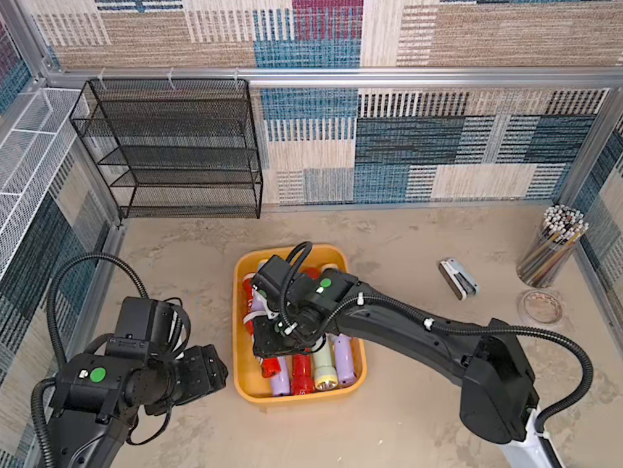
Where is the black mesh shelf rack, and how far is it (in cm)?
(169, 148), 111.3 cm
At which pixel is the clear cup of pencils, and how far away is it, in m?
(563, 226), 0.928 m
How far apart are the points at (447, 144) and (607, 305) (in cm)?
52.7
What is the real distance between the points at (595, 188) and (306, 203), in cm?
71.4
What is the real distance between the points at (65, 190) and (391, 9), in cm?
79.0
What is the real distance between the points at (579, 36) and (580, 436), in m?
0.765
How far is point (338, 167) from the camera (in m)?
1.174
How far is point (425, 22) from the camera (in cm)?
89.2
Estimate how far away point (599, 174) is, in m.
1.111
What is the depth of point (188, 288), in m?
1.072
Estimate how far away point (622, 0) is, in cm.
86.6
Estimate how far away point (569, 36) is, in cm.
92.0
